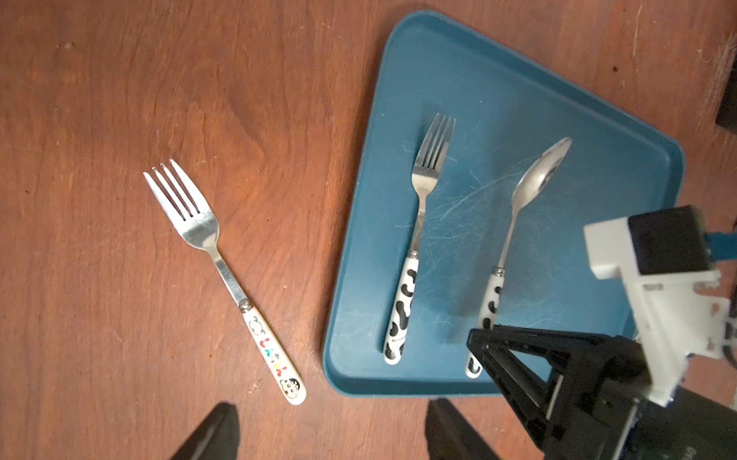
[request] Give me the depth of the point at x=519, y=403.
[reply] 21.0 centimeters
[request] For this photo, is the point at x=484, y=255 or the point at x=123, y=144 closer to the camera?
[reply] The point at x=123, y=144
[request] What depth would a depth sensor at the camera report for the point at x=581, y=100?
[reply] 29.7 centimeters
[request] Give me the depth of the point at x=50, y=120.
[reply] 14.4 centimeters
[request] Can you tell if the point at x=392, y=213 is closer to the camera than the point at x=233, y=42? (Y/N)
[reply] N
